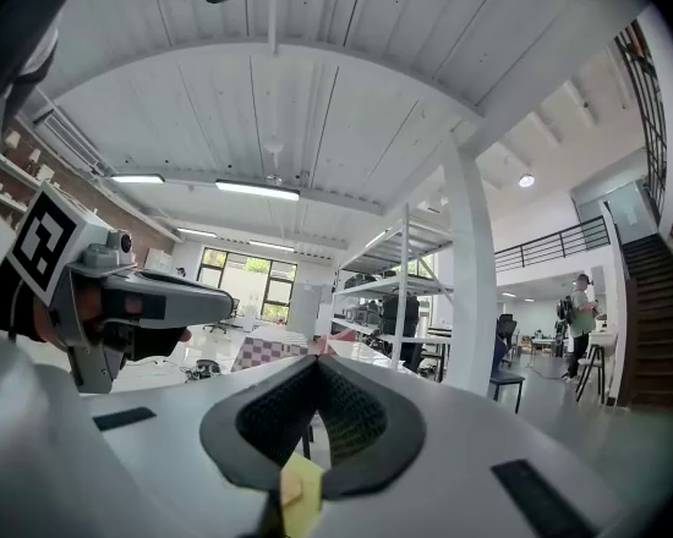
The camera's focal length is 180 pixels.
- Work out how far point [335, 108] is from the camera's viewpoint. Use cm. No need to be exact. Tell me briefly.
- Looking through the camera, point [335, 108] is about 139 centimeters away.
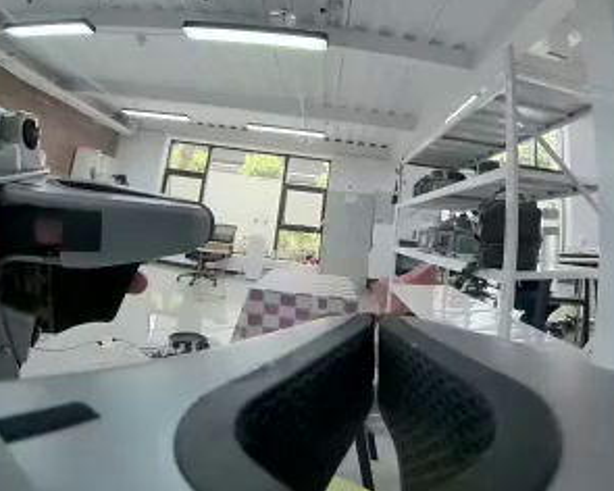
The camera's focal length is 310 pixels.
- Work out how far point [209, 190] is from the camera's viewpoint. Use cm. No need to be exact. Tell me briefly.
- Looking through the camera, point [209, 190] is about 543 centimeters away.
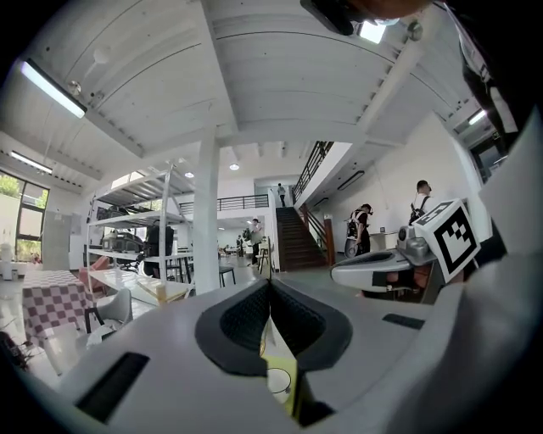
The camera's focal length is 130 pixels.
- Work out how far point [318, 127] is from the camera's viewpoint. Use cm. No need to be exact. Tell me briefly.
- Looking through the camera, point [318, 127] is about 171 centimeters away.
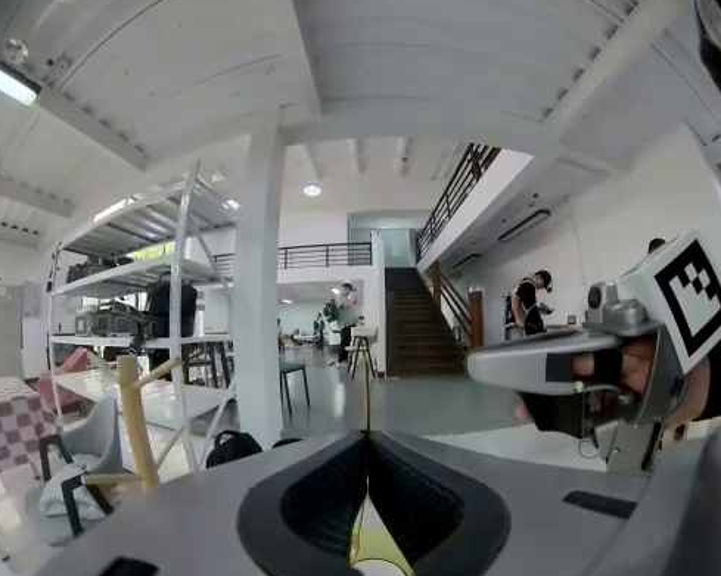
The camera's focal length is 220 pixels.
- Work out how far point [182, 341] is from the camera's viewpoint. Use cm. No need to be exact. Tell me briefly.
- Looking through the camera, point [182, 341] is about 92 centimeters away.
